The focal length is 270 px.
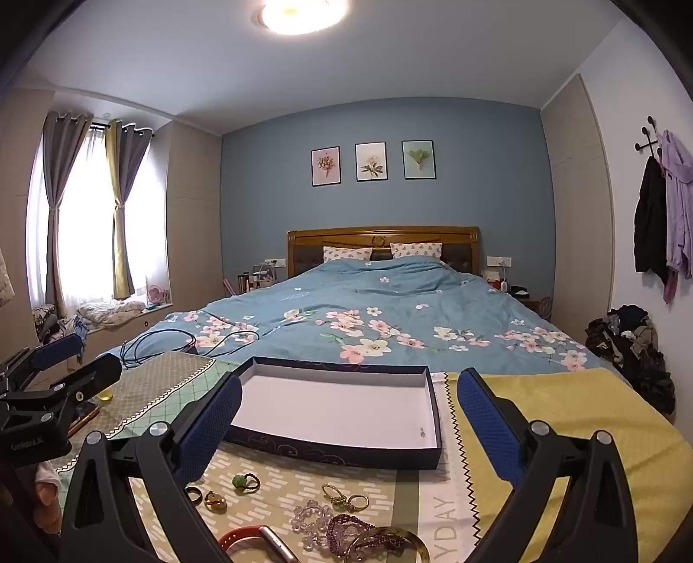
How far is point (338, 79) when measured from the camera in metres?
1.760

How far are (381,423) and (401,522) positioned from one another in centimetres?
15.0

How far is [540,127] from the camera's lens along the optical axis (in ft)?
5.742

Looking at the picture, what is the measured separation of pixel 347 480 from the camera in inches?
8.61

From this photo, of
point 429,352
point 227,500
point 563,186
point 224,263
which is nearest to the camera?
point 227,500

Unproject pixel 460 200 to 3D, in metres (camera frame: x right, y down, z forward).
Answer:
(1.034, -0.912, 2.175)

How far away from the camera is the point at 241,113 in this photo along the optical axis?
7.066 ft

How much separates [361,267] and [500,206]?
1452mm

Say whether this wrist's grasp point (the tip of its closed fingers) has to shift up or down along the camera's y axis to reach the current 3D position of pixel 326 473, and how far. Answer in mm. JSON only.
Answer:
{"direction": "down", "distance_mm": 140}

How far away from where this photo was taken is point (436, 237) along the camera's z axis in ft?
7.266

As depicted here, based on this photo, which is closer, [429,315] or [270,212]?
[429,315]

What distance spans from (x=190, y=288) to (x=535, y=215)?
11.628 ft

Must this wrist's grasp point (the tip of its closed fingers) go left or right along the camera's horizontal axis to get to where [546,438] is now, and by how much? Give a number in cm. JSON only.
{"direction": "right", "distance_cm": 5.6}

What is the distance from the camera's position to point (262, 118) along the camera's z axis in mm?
2368

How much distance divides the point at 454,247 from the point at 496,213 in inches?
22.22

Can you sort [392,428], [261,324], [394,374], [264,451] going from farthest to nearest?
[261,324] > [394,374] > [392,428] > [264,451]

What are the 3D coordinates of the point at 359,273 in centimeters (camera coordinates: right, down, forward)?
(8.5, -20.1, 202.5)

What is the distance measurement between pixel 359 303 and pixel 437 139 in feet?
6.527

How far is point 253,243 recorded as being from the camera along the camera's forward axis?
9.083 feet

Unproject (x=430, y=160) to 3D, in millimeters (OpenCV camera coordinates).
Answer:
(771, -1298, 2160)

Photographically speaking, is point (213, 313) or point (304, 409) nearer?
point (304, 409)

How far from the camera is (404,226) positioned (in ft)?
7.595

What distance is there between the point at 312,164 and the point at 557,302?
110.17 inches

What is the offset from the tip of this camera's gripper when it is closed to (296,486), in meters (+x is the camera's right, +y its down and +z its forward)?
(-0.052, 0.145, 0.081)

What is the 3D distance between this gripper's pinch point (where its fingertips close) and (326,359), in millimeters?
524

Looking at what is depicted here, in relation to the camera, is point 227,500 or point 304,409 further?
point 304,409

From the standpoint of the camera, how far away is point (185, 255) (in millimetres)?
2339
